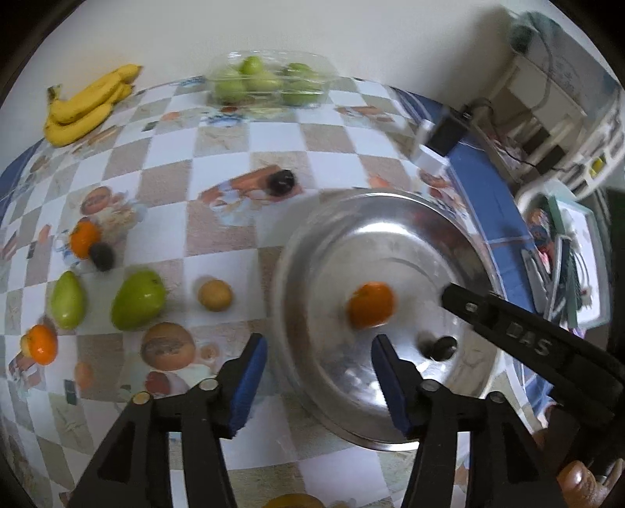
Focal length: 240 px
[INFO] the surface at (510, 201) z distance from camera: 34.8 centimetres.
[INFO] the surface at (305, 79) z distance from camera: 24.1 centimetres.
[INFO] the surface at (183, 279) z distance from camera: 18.3 centimetres.
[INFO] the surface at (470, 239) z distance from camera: 22.6 centimetres.
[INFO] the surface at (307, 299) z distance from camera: 19.5 centimetres.
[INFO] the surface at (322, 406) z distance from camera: 14.5 centimetres.
